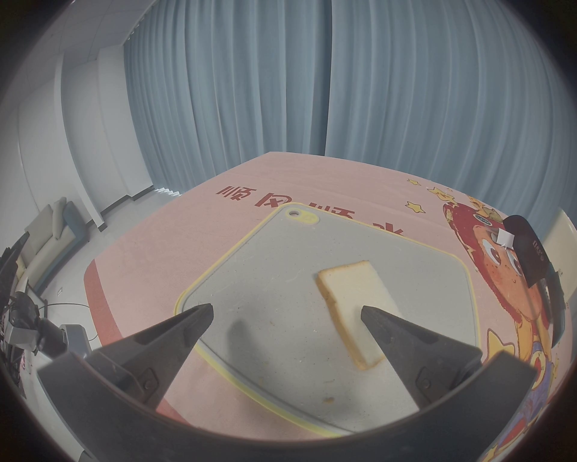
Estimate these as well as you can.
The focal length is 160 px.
Measured from the camera, the point at (379, 254) is 14.7 cm away.
Of the point at (248, 366) and the point at (284, 125), the one nearer the lens is the point at (248, 366).
In camera coordinates, the point at (332, 125) has a depth of 74.1 cm.
In camera coordinates, the point at (302, 313) has a depth of 10.6 cm.
The camera is separated from the point at (383, 210) by 21.1 cm.
The vector from the point at (284, 125) to the point at (248, 366) has a length of 108.7 cm.
